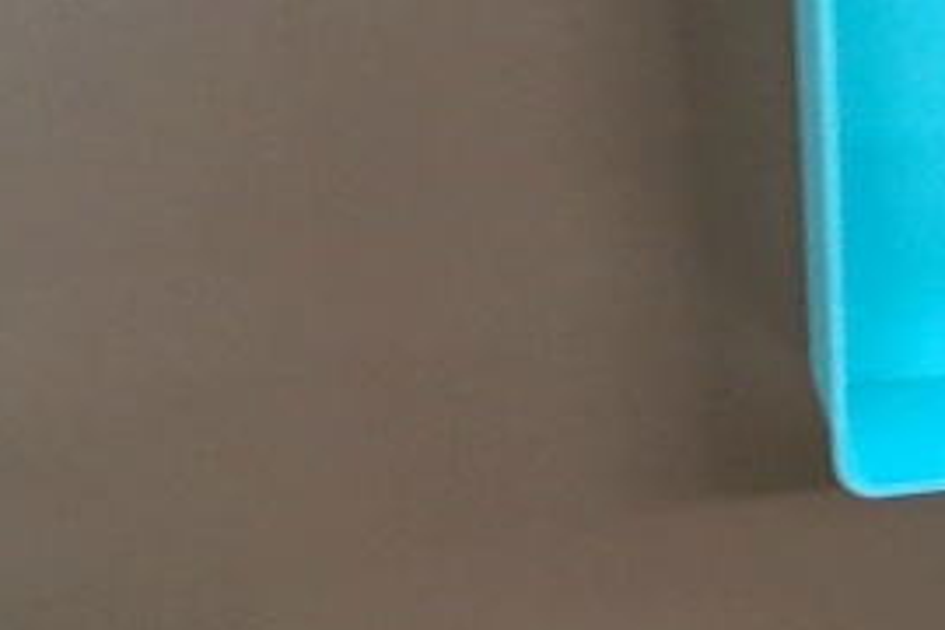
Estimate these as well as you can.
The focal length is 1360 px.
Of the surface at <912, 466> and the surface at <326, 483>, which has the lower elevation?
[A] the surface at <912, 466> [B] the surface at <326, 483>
B
